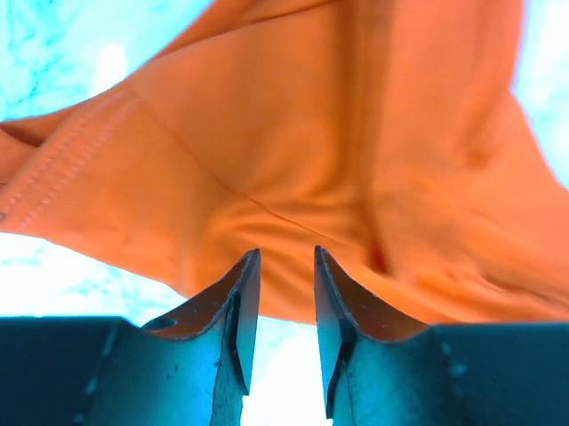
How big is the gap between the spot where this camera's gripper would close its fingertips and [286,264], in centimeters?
4.7

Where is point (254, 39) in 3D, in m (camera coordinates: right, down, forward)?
(-0.015, -0.075, 0.148)

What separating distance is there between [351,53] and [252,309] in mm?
119

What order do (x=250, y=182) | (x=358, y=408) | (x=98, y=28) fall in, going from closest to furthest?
(x=358, y=408) → (x=98, y=28) → (x=250, y=182)

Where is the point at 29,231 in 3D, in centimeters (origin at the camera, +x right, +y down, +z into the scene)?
(-11.4, 0.7, 15.1)

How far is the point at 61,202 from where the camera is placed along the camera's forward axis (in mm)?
149

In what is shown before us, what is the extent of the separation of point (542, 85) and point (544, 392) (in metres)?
0.224

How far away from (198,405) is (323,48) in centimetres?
14.8

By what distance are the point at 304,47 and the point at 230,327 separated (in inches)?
5.00

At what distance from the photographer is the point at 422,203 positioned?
7.75 inches

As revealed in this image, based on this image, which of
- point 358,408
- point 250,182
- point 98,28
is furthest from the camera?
point 250,182

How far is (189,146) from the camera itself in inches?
6.41

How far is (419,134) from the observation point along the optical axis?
0.583ft

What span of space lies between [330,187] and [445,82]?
0.253ft

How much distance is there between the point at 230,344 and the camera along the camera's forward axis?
0.260ft

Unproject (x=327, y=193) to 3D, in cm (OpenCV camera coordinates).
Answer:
(2.0, -1.1, 18.4)

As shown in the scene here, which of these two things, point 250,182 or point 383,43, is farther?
point 250,182

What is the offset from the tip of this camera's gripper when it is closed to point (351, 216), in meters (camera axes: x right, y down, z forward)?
(0.036, -0.018, 0.042)

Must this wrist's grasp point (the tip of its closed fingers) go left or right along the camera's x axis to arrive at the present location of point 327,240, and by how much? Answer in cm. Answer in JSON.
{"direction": "right", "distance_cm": 2.3}

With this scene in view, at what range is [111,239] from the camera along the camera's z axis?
0.164m

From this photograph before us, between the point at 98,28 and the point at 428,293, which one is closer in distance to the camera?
the point at 98,28

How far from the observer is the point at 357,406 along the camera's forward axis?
6.7 centimetres

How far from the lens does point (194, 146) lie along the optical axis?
163 mm

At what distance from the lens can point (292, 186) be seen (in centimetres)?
17.8

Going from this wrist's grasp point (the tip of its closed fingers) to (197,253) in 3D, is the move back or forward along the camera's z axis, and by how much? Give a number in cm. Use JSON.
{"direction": "forward", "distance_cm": 3.2}

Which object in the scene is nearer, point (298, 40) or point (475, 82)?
point (298, 40)

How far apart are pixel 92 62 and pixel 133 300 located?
120 mm
